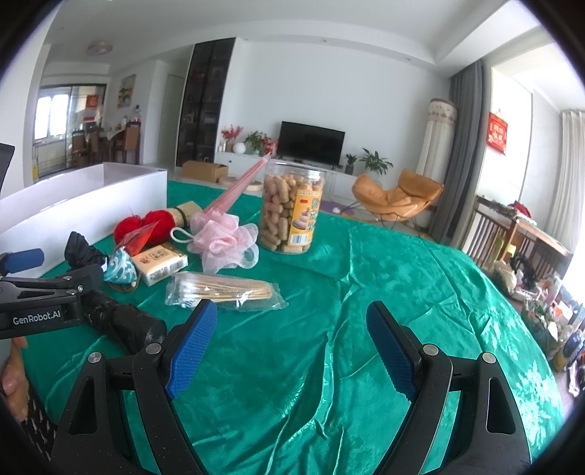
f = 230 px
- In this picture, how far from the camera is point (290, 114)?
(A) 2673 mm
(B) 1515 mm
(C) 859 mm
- (A) 2673 mm
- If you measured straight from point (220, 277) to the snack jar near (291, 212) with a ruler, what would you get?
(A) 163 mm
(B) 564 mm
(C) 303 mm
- (A) 163 mm
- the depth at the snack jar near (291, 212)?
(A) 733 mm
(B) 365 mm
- (B) 365 mm
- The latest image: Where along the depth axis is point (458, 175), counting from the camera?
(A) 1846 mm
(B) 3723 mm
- (A) 1846 mm
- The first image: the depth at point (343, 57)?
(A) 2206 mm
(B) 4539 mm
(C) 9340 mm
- (A) 2206 mm
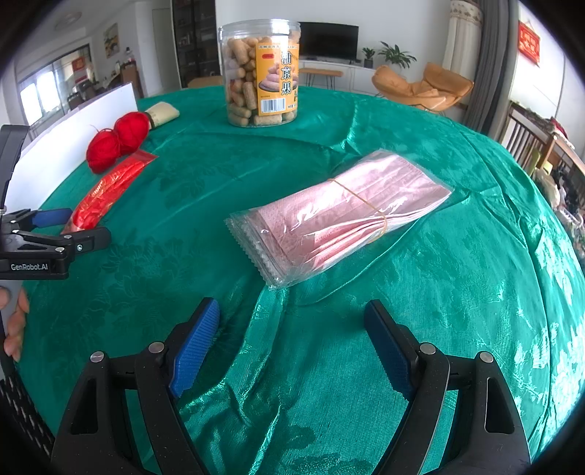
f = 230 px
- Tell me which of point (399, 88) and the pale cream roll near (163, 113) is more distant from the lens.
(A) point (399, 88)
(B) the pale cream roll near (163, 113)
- (A) point (399, 88)
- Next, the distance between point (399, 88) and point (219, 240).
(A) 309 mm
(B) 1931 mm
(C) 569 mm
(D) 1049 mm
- (B) 1931 mm
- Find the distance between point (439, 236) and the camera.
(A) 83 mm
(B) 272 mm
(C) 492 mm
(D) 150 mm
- (D) 150 mm
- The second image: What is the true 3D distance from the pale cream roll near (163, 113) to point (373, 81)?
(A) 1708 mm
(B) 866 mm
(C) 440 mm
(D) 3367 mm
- (A) 1708 mm
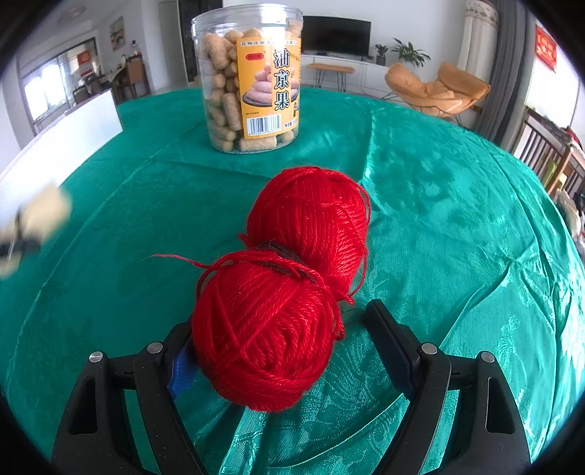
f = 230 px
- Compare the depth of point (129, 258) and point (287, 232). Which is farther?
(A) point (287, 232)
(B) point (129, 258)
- (B) point (129, 258)
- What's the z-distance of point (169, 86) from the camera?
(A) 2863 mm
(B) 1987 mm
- (A) 2863 mm
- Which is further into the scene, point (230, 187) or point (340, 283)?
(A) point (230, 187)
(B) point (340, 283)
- (A) point (230, 187)
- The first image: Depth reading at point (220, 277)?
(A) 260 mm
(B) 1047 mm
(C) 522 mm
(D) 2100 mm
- (A) 260 mm
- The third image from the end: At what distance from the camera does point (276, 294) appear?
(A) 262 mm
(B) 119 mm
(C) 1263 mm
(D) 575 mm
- (A) 262 mm
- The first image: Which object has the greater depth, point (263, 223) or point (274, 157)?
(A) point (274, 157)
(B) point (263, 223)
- (A) point (274, 157)
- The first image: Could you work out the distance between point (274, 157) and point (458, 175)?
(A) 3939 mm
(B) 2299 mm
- (B) 2299 mm
